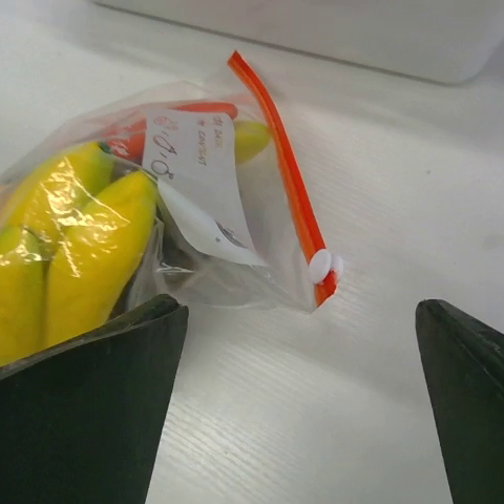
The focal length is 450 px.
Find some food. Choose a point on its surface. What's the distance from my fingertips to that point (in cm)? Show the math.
Where the fingertips would meet: pixel (298, 305), depth ≈ 14.9 cm
Food: pixel (95, 263), depth ≈ 20.8 cm
Forward = object depth − fingertip depth = 20.8 − 14.9 = 5.9 cm
Right of the fingertips ≈ -9.5 cm
Down from the fingertips ≈ -1.2 cm
Total distance = √(forward² + right² + down²) = √(5.9² + (-9.5)² + (-1.2)²) = 11.2 cm
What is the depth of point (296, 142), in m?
0.37
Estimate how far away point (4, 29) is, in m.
0.42
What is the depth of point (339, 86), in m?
0.38
